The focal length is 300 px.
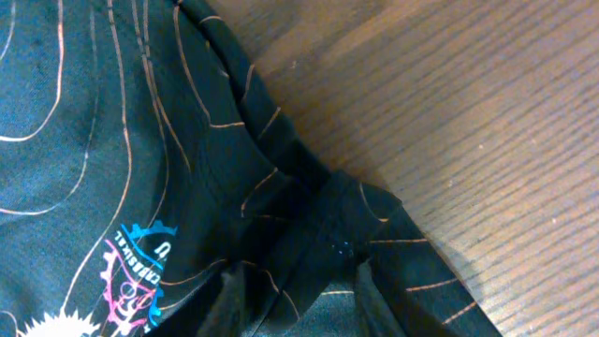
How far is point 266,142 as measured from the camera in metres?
0.10

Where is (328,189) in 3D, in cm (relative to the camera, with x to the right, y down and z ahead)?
(1.1, 0.7, 10.1)

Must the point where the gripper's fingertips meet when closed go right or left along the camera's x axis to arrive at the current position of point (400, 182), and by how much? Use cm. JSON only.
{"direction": "right", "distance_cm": 3.6}

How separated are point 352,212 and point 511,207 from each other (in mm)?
58

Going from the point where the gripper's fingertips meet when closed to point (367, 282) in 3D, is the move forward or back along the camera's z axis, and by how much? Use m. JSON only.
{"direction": "back", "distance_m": 0.019}

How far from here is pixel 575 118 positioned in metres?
0.10

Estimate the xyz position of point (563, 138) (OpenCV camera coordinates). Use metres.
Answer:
(0.091, -0.010, 0.103)

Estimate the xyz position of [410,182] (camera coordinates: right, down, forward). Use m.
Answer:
(0.039, 0.005, 0.105)

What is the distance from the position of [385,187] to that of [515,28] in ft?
0.22

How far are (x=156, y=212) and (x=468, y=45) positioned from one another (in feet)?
0.39

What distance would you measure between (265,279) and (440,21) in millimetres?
102

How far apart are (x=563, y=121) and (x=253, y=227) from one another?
11.1 centimetres

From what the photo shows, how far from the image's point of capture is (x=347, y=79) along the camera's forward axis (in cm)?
10.0

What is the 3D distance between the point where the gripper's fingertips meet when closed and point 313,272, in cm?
0.8

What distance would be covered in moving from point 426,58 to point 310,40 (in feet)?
0.13

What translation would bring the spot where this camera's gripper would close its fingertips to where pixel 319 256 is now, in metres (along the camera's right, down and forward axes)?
(0.008, -0.006, 0.005)

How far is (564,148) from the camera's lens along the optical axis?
103 mm

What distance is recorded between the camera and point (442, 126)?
10.2 cm

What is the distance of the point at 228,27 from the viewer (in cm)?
9.7

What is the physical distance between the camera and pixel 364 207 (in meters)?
0.10

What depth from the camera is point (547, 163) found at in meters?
0.10

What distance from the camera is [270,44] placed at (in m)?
0.10
